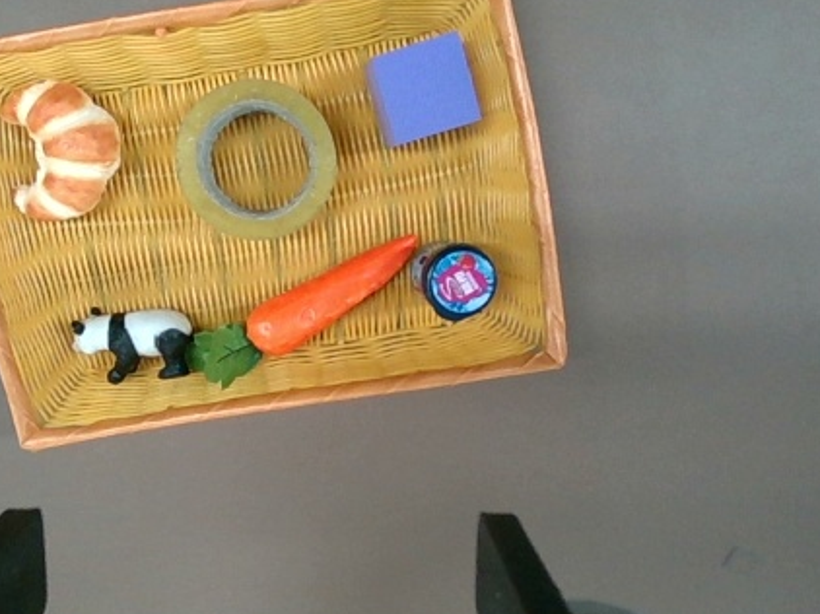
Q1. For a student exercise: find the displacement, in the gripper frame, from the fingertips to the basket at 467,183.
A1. You'd move 12.9 cm right, 9.5 cm up and 40.8 cm forward.

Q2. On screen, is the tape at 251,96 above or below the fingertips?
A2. The tape at 251,96 appears above the fingertips in the photo.

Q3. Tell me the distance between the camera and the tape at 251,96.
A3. The tape at 251,96 sits about 51.6 cm away.

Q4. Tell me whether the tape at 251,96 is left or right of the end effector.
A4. My answer: left.

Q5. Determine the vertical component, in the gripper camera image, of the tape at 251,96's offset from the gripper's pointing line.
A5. About 15.3 cm up.

